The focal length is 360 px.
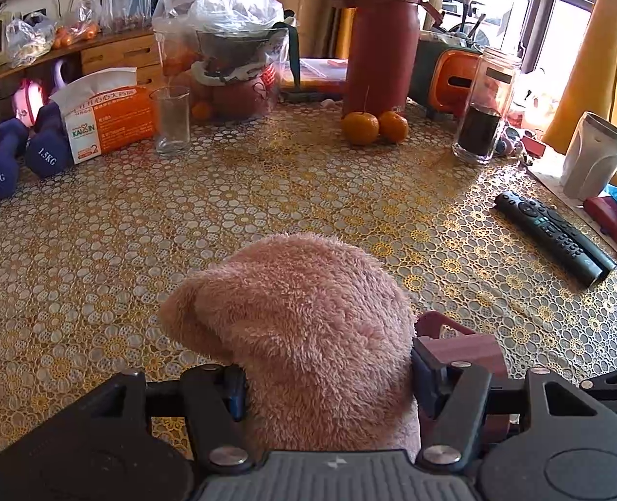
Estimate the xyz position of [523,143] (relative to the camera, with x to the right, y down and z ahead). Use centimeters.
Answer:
(39.5, -20.4, 57.0)

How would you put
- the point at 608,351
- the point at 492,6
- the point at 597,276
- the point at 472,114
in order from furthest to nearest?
the point at 492,6, the point at 472,114, the point at 597,276, the point at 608,351

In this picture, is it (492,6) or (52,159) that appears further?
(492,6)

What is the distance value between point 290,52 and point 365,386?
468mm

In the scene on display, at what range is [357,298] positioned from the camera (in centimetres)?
11.5

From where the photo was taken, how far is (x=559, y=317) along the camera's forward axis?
0.283 metres

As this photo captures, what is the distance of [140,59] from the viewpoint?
4.270ft

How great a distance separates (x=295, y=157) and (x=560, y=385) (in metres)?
0.412

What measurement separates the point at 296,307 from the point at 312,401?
29 mm

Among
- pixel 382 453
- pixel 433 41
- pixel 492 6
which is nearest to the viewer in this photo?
pixel 382 453

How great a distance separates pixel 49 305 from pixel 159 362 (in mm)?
121

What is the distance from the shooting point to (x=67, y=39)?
1112 millimetres

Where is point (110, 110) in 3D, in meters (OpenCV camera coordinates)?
(-0.258, -0.182, 0.396)

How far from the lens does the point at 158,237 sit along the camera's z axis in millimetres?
320

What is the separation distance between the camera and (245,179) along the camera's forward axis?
401mm

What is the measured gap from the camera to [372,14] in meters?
0.425

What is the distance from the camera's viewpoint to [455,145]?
50.1 centimetres

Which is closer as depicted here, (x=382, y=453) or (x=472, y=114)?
(x=382, y=453)

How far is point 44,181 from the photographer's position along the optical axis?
1.237ft

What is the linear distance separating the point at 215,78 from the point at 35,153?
0.268m

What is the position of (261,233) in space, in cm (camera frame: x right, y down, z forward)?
(-4.4, -1.6, 33.4)

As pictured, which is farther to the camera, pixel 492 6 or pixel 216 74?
pixel 492 6

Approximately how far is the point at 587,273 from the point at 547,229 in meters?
0.073
